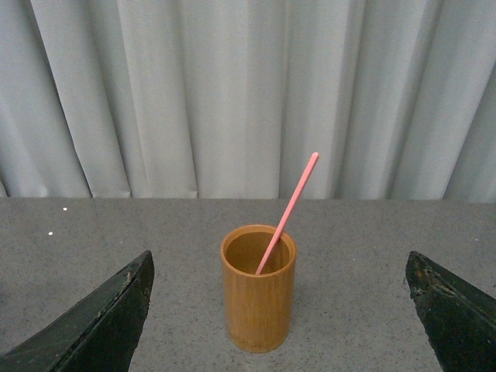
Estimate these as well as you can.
1. the holder seen at (257, 311) how wide
I need it in centimeters. Return JSON.
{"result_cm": 7.2}
2. Which one is more distant from the lens: the pale curtain seen at (156, 93) or the chopstick seen at (291, 204)? Return JSON.
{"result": "pale curtain"}
3. How long is the holder seen at (257, 311) in reality (centimeters)? Return JSON.
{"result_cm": 14.6}
